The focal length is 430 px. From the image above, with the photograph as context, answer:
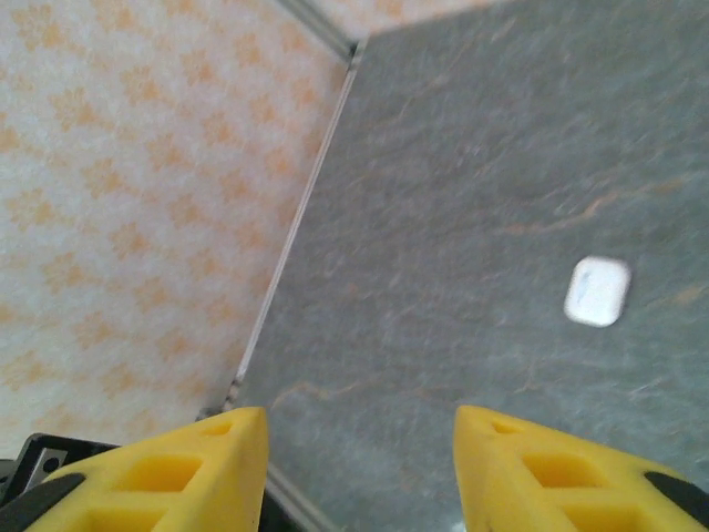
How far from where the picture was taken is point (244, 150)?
0.75 meters

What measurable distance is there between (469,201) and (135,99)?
49.1 cm

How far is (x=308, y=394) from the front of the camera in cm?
61.0

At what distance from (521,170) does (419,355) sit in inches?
9.47

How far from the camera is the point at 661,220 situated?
0.38 metres

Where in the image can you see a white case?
[598,290]

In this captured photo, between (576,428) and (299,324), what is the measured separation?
40.6 centimetres

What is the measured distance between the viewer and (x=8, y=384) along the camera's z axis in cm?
58.1

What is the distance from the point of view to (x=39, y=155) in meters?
0.56

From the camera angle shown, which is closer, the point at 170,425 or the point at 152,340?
the point at 152,340

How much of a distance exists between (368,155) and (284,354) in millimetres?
333

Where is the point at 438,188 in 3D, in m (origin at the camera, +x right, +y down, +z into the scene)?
(0.102, -0.094, 0.557)

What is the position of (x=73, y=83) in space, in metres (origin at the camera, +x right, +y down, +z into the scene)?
(-0.377, -0.236, 0.566)

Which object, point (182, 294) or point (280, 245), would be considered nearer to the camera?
point (182, 294)

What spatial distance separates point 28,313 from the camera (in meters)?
0.58

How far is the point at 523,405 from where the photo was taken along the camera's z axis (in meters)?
0.41

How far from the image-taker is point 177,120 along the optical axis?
0.66 meters
